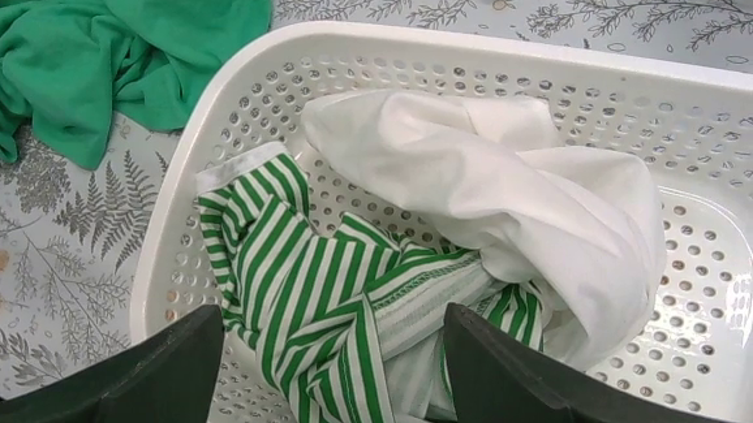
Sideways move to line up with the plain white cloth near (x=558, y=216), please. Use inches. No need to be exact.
Looks like 4 inches to the right.

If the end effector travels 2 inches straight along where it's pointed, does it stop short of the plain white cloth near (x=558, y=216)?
Yes.

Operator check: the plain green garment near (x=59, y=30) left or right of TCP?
Left, I think.

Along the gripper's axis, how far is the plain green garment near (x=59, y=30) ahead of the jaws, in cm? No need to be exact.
Approximately 31 centimetres.

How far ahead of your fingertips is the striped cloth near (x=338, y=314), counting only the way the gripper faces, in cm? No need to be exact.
Looks like 6 centimetres.

